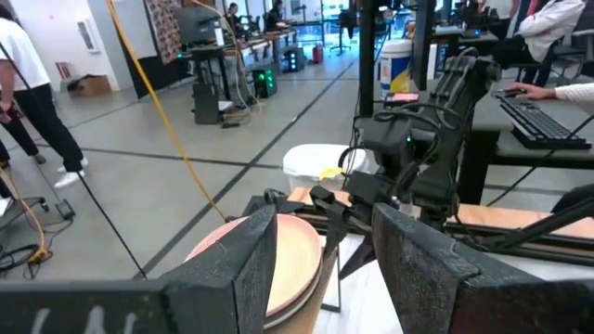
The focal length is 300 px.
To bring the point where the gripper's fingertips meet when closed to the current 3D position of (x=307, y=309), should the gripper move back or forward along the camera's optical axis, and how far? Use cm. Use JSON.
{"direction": "forward", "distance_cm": 28.3}

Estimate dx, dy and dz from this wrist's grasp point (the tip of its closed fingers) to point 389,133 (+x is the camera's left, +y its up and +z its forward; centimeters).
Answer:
(-10.7, 6.7, 28.2)

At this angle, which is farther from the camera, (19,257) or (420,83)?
(19,257)

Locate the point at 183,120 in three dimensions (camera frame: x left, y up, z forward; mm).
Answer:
(1654, 709, 4265)

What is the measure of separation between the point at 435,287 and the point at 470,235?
0.69 meters

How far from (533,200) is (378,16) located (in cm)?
191.3

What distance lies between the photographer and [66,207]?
97.23 inches

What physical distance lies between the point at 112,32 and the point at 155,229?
470.4 cm

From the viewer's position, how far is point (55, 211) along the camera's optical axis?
2496 mm

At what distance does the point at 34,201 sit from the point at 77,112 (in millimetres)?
3206

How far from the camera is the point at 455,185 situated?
620mm

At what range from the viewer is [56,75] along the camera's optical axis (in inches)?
218.17

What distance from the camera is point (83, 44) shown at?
17.120 feet

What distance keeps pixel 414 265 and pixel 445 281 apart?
0.01 metres

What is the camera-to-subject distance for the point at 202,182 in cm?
271.4

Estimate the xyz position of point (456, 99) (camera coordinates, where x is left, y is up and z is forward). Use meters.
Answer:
(-0.268, 0.120, 0.510)

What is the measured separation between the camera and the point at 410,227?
0.08 metres

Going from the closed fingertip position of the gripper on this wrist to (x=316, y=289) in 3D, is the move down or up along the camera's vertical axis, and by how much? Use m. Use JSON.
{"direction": "down", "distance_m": 0.148}

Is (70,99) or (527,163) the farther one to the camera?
(70,99)

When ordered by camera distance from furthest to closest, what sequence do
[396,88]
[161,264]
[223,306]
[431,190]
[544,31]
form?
[544,31], [161,264], [396,88], [431,190], [223,306]

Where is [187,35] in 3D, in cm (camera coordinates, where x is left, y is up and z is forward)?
(134.1, 160.1, 355.8)

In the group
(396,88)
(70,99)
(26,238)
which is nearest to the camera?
(396,88)

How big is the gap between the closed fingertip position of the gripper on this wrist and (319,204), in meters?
0.35

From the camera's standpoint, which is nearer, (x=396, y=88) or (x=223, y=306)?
(x=223, y=306)

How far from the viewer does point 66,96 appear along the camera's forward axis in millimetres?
5707

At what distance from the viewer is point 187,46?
3.61m
